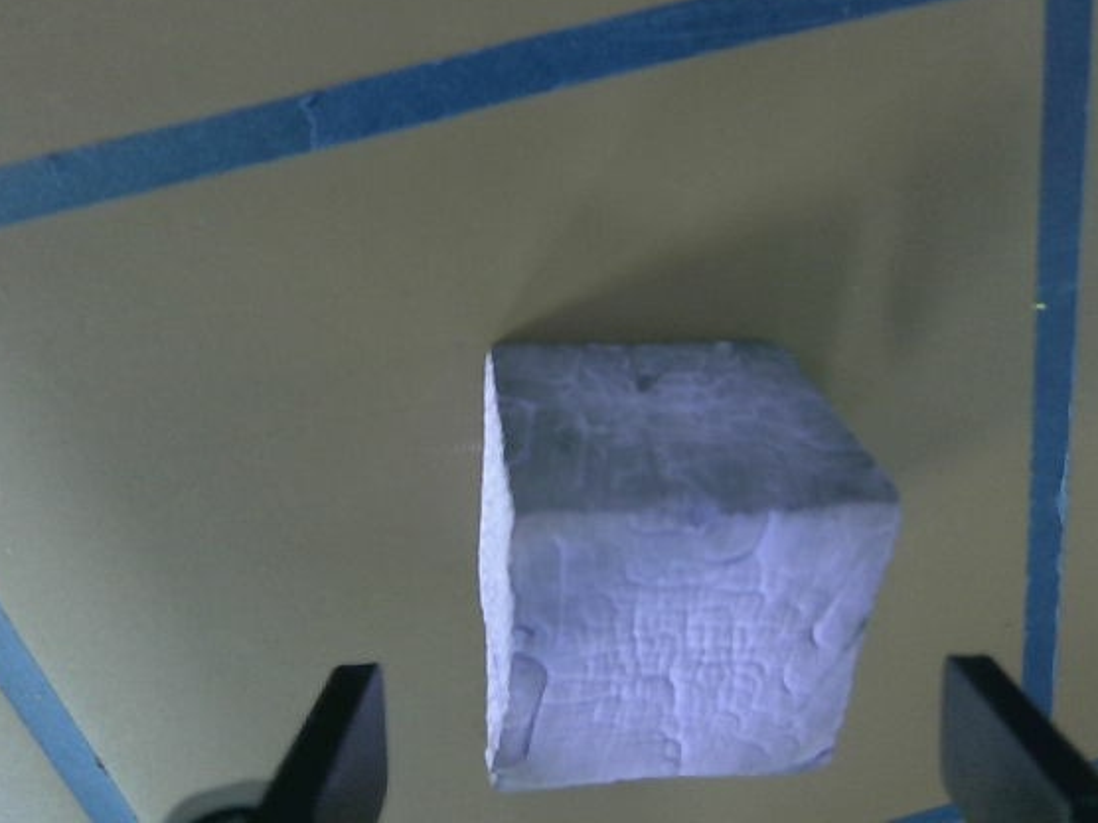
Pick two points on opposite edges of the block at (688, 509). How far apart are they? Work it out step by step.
Real size ~ 8.1 cm
Edge pixels: (687, 344), (691, 776)
Size in pixels = sqrt((691 - 687)**2 + (776 - 344)**2) = 432 px
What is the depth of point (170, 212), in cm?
16.4
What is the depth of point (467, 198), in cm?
17.2
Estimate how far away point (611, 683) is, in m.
0.148
